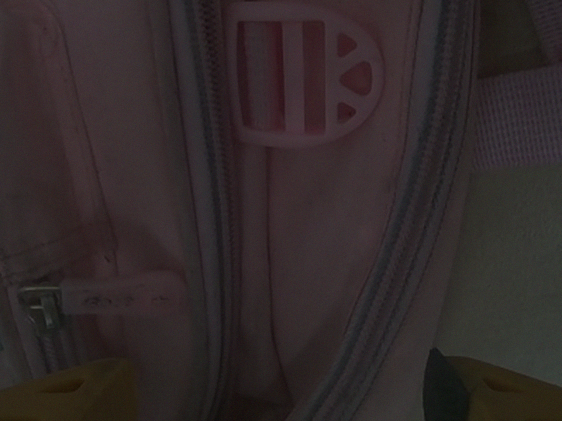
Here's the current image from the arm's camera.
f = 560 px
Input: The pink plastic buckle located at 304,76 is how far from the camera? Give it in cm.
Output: 12.6cm
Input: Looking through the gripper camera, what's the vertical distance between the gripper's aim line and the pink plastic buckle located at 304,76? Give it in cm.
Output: up: 3.7cm
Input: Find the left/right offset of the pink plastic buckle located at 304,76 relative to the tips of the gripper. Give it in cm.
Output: right: 0.4cm
